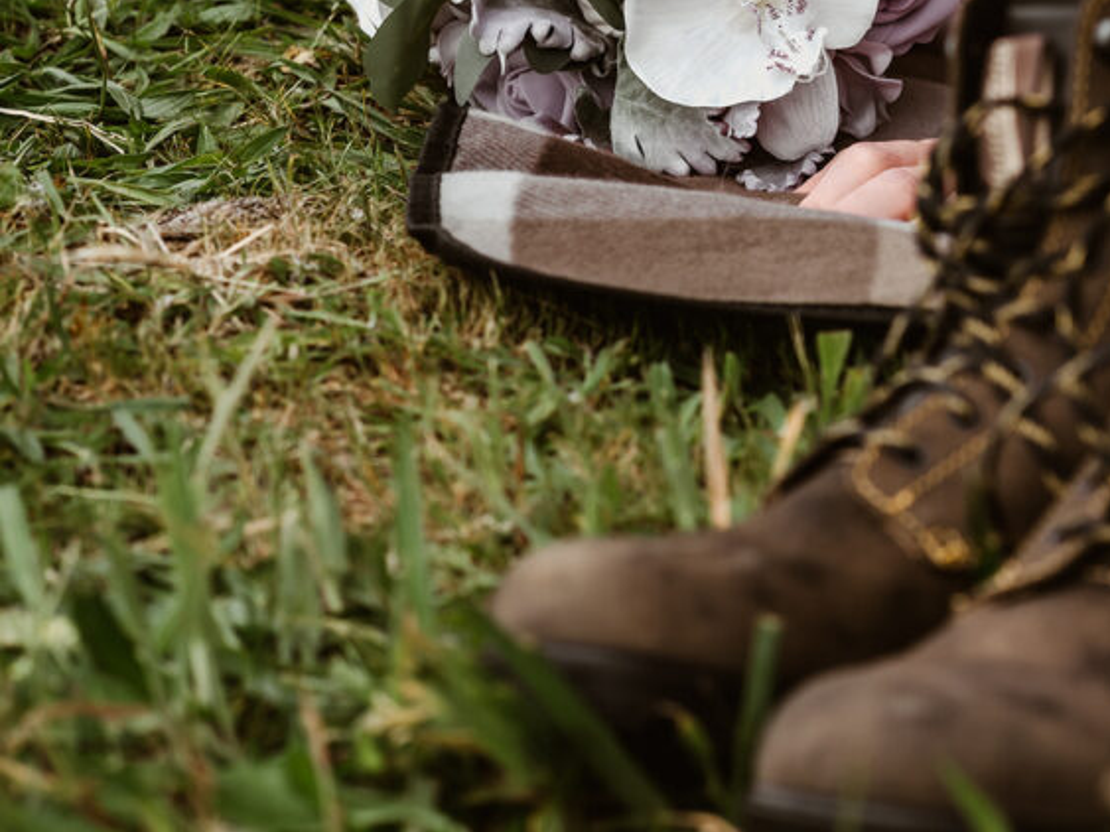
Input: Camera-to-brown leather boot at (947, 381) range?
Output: about 35.0 in
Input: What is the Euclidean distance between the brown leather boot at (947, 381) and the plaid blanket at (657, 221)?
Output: about 7.5 in
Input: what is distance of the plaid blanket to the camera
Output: about 41.5 in
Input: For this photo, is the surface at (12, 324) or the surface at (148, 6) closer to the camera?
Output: the surface at (12, 324)
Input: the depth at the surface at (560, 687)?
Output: about 32.5 in
